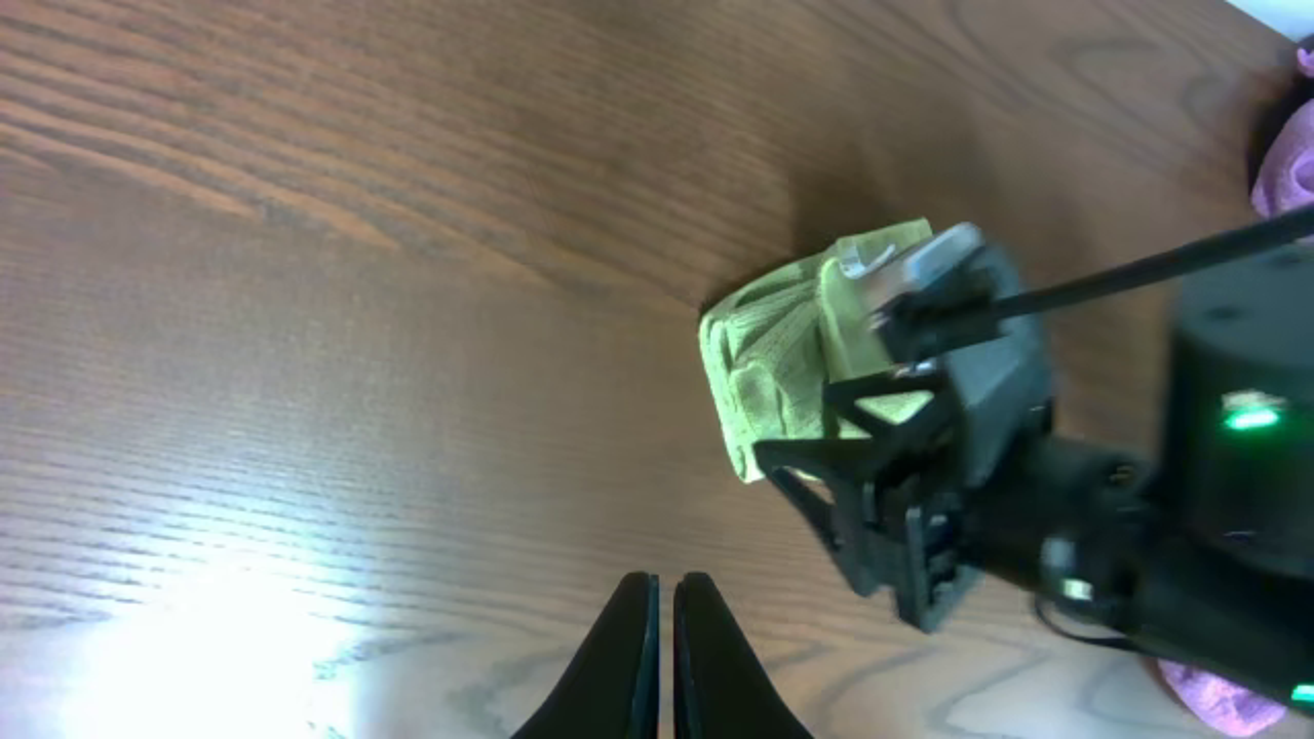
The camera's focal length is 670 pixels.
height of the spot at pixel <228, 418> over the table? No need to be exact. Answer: It's 0 millimetres up.
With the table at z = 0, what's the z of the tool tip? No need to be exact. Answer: The drop is 255 millimetres.
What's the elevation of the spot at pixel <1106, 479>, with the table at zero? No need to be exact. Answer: Its height is 202 millimetres.
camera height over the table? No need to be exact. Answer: The camera is at 344 millimetres.
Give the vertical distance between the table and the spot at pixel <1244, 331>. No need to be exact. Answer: Its height is 257 millimetres.
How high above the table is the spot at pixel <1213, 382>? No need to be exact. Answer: It's 253 millimetres up.
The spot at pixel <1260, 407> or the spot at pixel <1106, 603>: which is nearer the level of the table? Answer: It's the spot at pixel <1106, 603>.
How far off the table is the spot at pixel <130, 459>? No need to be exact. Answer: It's 0 millimetres up.
